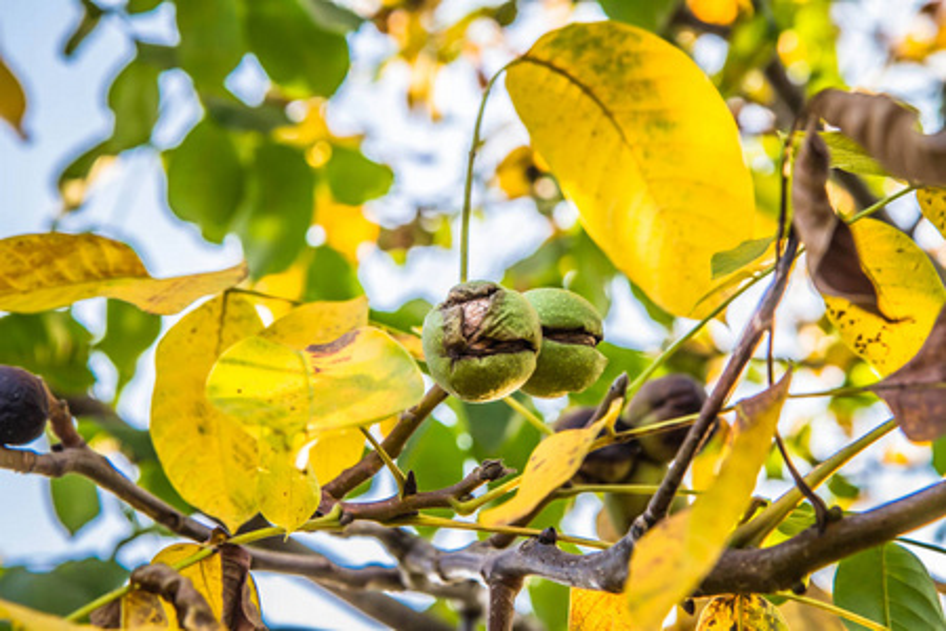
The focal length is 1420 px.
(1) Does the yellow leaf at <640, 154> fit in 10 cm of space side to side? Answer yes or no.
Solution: yes
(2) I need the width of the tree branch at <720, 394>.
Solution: approximately 0.6 cm
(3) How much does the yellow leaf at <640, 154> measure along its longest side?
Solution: approximately 12.9 cm
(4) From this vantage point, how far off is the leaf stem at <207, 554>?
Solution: approximately 57.1 cm
